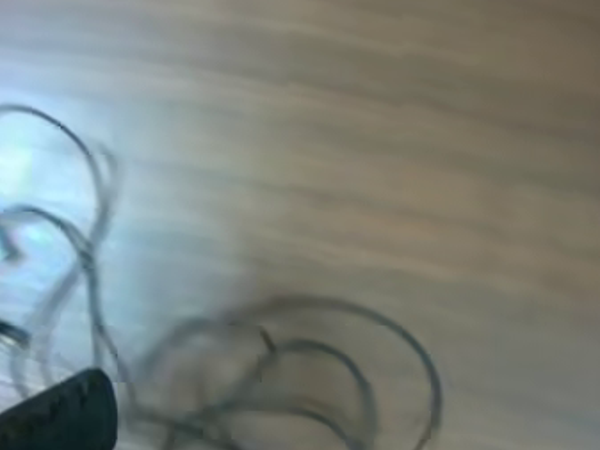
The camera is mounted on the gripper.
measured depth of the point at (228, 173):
0.524 meters
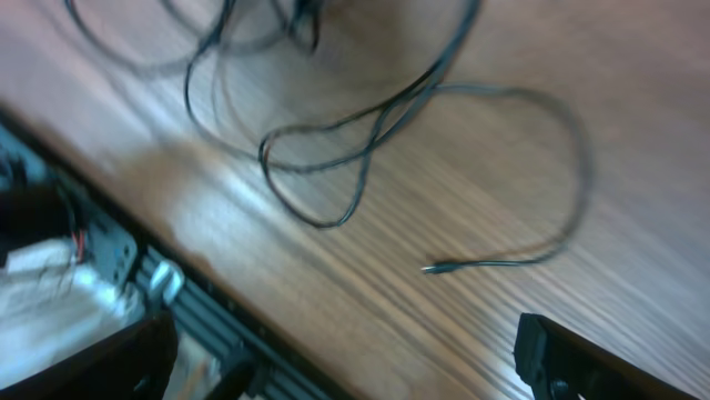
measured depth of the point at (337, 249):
0.307 meters
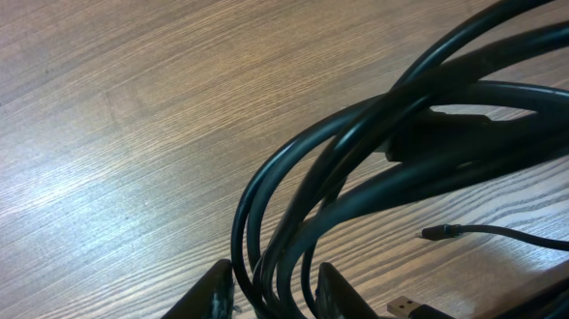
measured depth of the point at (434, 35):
0.413 meters
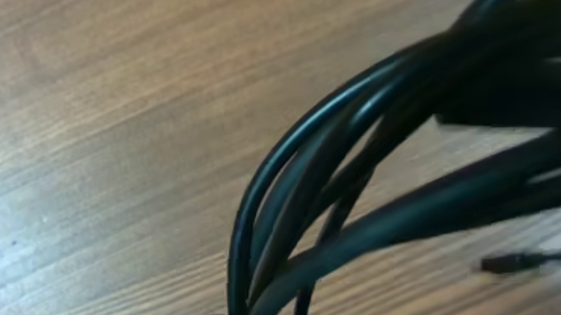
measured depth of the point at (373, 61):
0.403 meters
